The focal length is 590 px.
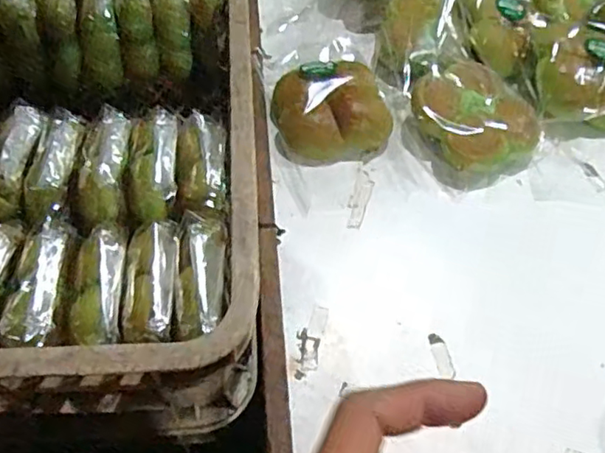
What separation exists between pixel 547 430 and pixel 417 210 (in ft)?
0.685

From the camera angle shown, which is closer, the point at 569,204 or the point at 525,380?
the point at 525,380

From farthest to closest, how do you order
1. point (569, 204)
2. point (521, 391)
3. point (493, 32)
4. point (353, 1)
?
point (353, 1) > point (493, 32) > point (569, 204) > point (521, 391)

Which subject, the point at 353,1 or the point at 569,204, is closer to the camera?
the point at 569,204

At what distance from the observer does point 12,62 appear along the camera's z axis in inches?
22.39

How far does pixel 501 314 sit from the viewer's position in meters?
0.502

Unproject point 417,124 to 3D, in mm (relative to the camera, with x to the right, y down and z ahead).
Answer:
(114, -103, 598)

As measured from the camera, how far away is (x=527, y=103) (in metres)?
0.591

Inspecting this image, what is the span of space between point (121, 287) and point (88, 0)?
0.332 metres

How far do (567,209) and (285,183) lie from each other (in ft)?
0.868

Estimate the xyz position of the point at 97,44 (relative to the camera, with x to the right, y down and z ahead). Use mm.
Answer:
(-209, -186, 587)

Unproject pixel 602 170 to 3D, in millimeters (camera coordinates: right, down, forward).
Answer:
(289, -55, 592)

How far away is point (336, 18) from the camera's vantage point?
0.708m

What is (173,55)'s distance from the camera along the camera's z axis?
1.968 ft

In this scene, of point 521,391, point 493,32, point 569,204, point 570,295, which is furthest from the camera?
point 493,32

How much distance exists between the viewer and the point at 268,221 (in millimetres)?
521

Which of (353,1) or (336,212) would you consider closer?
(336,212)

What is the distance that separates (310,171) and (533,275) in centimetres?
21.7

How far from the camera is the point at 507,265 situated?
0.528 meters

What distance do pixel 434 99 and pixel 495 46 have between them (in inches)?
4.03

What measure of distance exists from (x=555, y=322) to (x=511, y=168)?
15.6cm

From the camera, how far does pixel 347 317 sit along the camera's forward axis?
1.608 feet

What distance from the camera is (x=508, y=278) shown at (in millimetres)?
522
